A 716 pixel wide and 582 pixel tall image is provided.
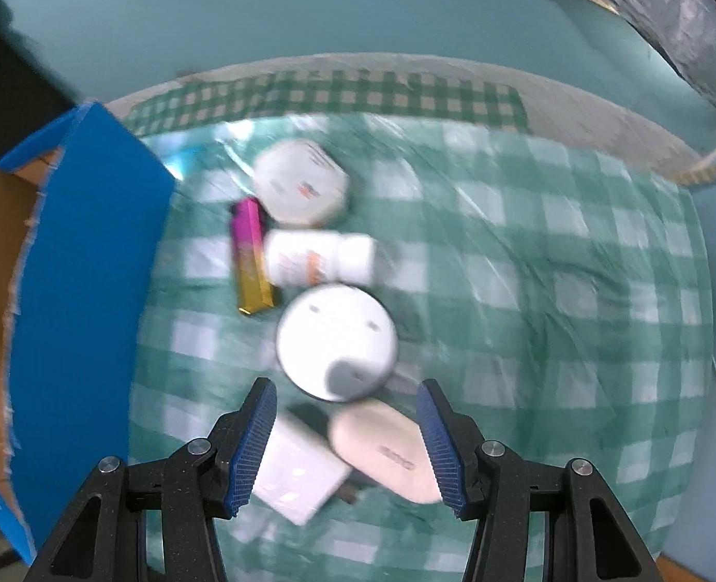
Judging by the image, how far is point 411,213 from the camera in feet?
0.65

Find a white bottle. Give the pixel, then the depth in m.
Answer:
(317, 265), 0.165 m

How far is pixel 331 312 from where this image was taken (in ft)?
0.52

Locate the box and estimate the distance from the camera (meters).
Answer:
[85, 282], 0.140 meters

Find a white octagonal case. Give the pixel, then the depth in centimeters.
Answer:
(300, 181), 18.8 centimeters

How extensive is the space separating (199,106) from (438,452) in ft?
3.11

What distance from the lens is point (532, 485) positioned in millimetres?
64

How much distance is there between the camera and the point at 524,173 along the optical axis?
7.80 inches

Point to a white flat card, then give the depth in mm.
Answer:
(299, 476), 141 mm

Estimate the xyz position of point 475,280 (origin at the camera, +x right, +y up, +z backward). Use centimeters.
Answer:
(7.1, 0.7, -18.5)

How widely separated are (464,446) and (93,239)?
0.704 ft

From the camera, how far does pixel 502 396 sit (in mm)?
168

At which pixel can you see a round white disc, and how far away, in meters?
(337,343), 0.156 meters

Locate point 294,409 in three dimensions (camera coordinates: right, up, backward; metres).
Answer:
(-0.037, -0.070, -0.177)

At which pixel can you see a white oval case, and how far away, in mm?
(385,453), 143 mm

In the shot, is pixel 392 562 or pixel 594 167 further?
pixel 594 167

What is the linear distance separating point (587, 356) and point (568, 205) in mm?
107

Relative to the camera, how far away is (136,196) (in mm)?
178

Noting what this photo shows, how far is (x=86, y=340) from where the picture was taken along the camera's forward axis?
0.467ft

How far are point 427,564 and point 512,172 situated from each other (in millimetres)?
272

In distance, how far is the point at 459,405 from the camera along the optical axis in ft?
0.56

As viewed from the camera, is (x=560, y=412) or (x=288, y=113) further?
(x=288, y=113)

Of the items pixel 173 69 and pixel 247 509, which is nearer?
pixel 247 509
